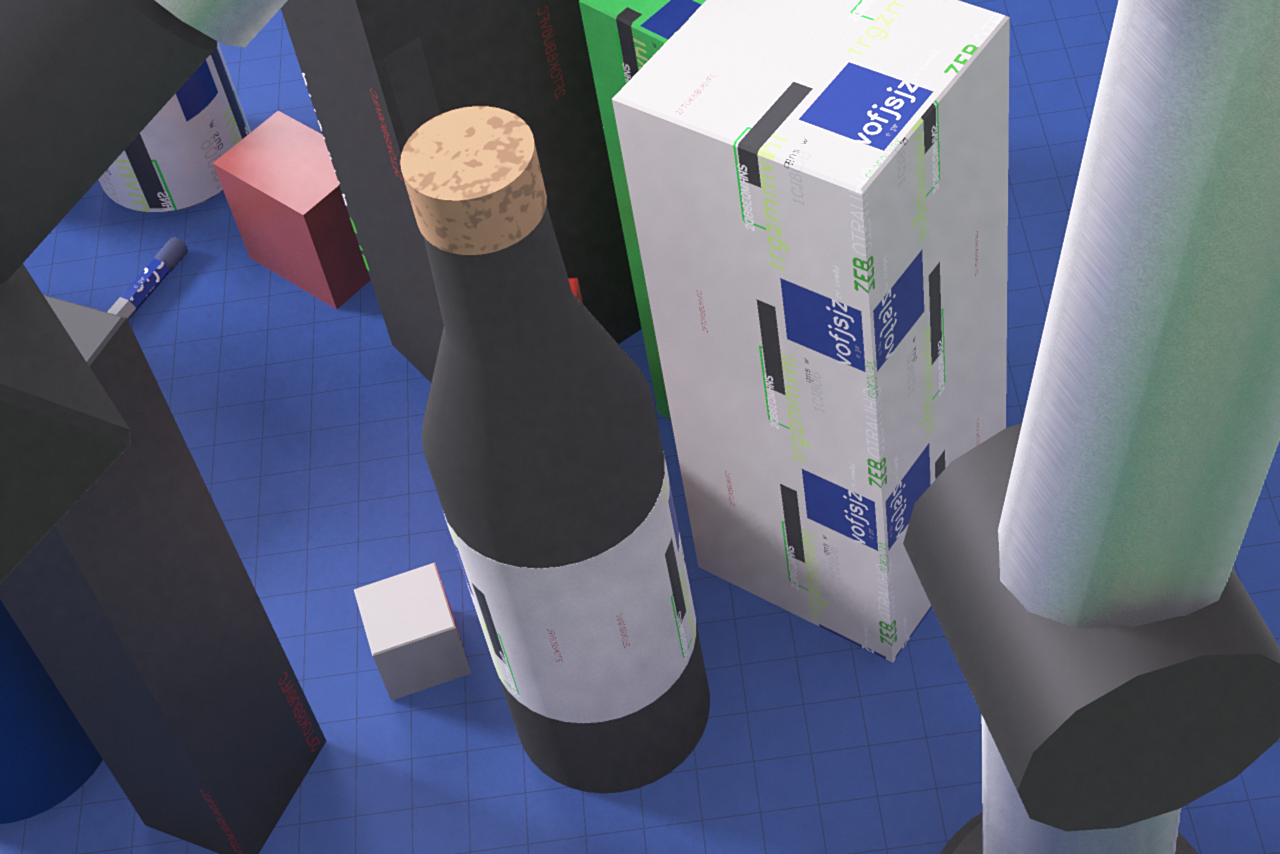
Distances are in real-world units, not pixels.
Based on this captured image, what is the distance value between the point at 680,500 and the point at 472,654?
0.086 meters

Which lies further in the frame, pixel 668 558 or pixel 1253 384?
pixel 668 558

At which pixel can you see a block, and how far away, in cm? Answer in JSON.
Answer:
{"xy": [293, 209], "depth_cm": 72.4}

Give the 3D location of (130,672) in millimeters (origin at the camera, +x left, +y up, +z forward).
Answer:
(132, -63, 537)

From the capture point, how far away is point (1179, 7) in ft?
0.985

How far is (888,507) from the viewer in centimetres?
57.5

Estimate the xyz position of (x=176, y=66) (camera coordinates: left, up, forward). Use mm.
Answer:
(65, 51, 293)

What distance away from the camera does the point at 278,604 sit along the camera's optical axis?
676 millimetres

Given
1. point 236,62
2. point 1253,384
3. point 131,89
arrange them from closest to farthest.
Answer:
1. point 131,89
2. point 1253,384
3. point 236,62

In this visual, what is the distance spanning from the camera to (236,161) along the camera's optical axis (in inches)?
29.27

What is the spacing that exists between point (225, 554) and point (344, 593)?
0.120 m

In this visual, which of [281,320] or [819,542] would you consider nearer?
[819,542]

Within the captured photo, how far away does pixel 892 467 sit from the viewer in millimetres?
566

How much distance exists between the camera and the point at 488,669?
650 mm

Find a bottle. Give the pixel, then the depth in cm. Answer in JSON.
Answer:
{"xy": [551, 473], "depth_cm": 50.5}

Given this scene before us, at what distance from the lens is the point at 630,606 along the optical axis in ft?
1.806

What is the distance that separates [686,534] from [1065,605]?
283 mm

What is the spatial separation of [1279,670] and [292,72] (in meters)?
0.553

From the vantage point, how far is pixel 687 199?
20.58 inches
